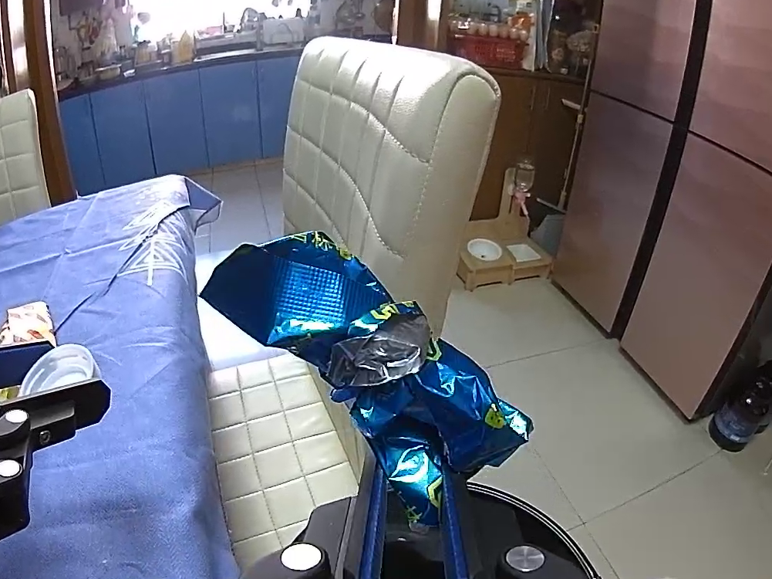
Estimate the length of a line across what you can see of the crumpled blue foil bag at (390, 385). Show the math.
Physical size ~ 7.2 cm
Edges: (258, 246), (474, 473)
Size in pixels = sqrt((474 - 258)**2 + (473 - 246)**2) = 313 px
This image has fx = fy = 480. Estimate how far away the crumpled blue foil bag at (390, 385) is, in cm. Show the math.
Distance from the camera = focal length * physical size / size in pixels = 480 * 7.2 / 313 = 11.0 cm
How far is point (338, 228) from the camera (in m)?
0.45
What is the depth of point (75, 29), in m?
2.08
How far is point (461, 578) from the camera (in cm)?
7.5
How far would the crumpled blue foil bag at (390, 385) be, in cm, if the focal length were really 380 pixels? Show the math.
Distance from the camera = focal length * physical size / size in pixels = 380 * 7.2 / 313 = 8.7 cm
